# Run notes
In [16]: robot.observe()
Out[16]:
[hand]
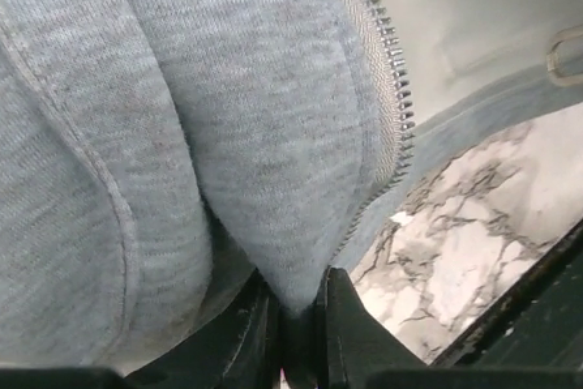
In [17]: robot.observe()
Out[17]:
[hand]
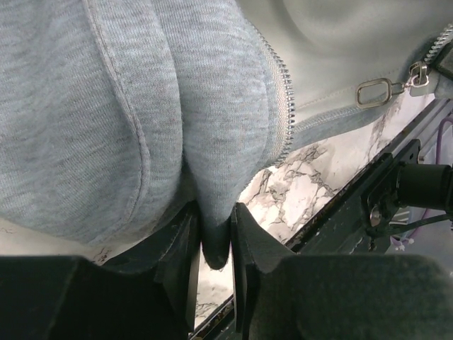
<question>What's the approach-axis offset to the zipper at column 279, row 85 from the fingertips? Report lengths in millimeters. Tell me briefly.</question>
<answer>26 millimetres more.</answer>
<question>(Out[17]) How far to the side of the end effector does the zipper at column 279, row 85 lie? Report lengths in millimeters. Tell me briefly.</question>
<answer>It comes to 29 millimetres right.</answer>
